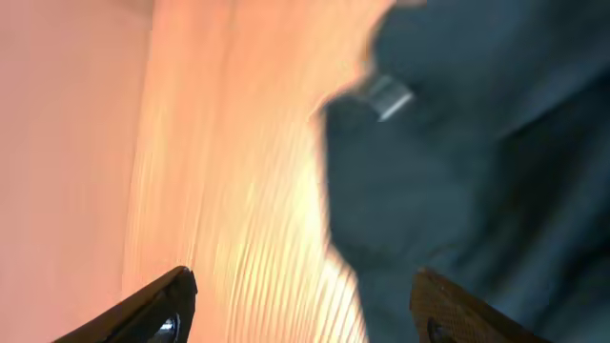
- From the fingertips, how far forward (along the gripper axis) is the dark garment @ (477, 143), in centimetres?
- around 17.4 centimeters
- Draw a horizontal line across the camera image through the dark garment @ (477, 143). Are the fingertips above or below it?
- below
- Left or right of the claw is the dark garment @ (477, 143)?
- right
